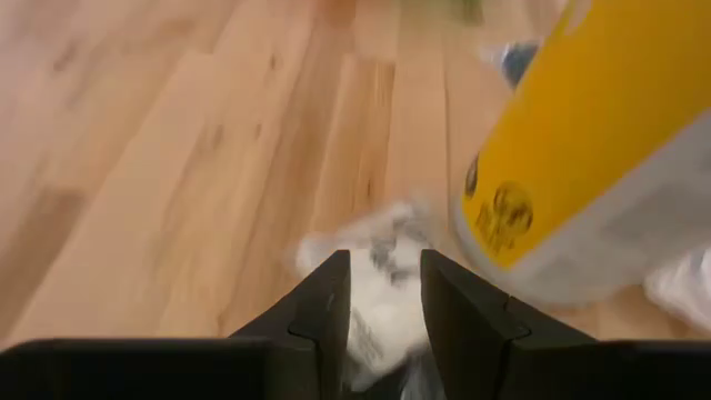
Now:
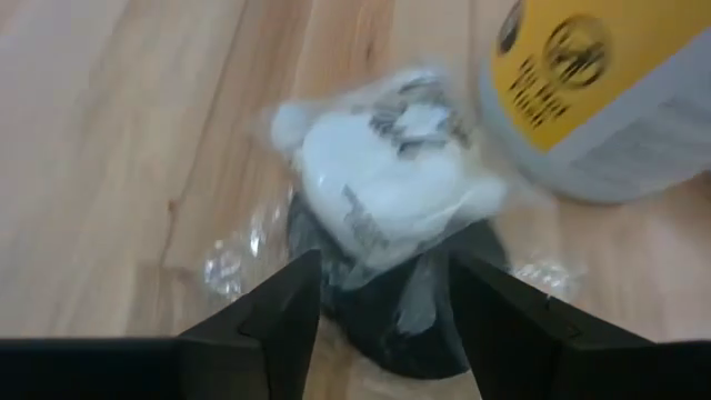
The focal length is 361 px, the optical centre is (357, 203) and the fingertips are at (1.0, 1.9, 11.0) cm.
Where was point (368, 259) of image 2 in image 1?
[371, 366]
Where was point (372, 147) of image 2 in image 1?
[372, 276]
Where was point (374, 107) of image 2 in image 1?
[373, 240]
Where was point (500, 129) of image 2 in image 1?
[472, 251]
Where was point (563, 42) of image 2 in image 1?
[504, 200]
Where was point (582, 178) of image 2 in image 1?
[541, 286]
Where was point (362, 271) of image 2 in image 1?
[367, 376]
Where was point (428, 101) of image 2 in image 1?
[413, 233]
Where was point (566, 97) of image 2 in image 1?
[511, 236]
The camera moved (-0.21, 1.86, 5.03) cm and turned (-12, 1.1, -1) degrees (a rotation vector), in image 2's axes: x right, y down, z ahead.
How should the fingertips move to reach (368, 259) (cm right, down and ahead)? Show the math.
Same point in image 1: (371, 366)
Lens distortion: small, but the parallax is too slight for a reliable depth
Depth by eye ≈ 11.7 cm
Right of the camera = (x - centre x) × depth / focal length = (368 - 357) × 11.7 / 361 = 0.4 cm
Down from the camera = (y - centre y) × depth / focal length = (259 - 203) × 11.7 / 361 = 1.8 cm
From the fingertips = (right, down, depth) - fingertips = (0.4, 1.8, 11.7) - (1.0, 1.9, 11.0) = (-0.6, -0.1, 0.7) cm
Between the fingers? maybe
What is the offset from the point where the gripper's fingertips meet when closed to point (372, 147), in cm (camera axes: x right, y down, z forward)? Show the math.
Same point in image 1: (372, 276)
Lens distortion: small
Corrected for the turn = (372, 276) rotated by (12, -1.1, 1) degrees = (364, 200)
Shift in y = 200 - 147 = 53 px
Pixels from centre = 200 - 203 = -3 px
Depth = (focal length × move down - pixels from centre × move ahead) / shift = (361 × 1.86 - (-3) × 5.03) / 53 = (671.46 - (-15.09)) / 53 = 686.55 / 53 = 13.0 cm
Right of the camera = (x - centre x) × depth / focal length = (372 - 357) × 13.0 / 361 = 0.5 cm
Down from the camera = (y - centre y) × depth / focal length = (147 - 203) × 13.0 / 361 = -2.0 cm
From the fingertips = (right, down, depth) - fingertips = (0.5, -2.0, 13.0) - (1.0, 1.9, 11.0) = (-0.5, -3.9, 2.0) cm
Between the fingers? no
